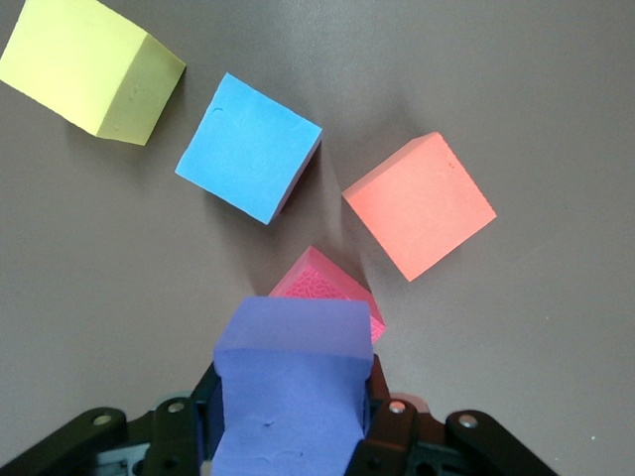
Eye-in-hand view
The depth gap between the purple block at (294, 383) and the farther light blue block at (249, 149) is 75 millimetres.
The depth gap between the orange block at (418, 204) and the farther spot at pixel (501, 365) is 81 millimetres.
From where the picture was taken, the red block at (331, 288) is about 219 millimetres away.
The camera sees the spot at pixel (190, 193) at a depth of 272 millimetres.
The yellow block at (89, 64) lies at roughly 200 millimetres from the camera.
